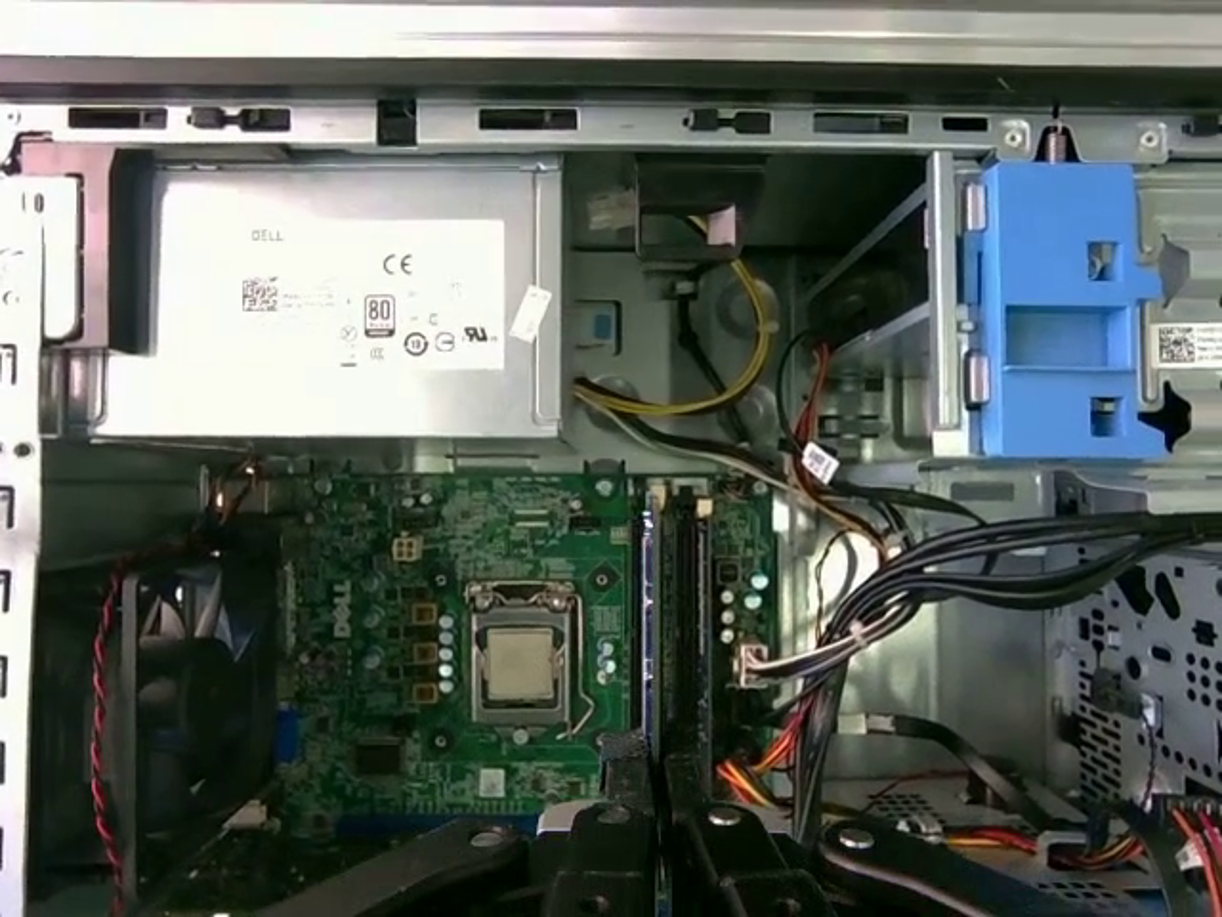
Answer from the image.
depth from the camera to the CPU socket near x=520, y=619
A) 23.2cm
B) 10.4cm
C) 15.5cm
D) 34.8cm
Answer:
D
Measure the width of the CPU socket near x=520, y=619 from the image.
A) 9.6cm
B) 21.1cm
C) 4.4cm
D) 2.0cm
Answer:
C
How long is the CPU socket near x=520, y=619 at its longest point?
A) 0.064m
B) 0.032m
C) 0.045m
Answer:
A
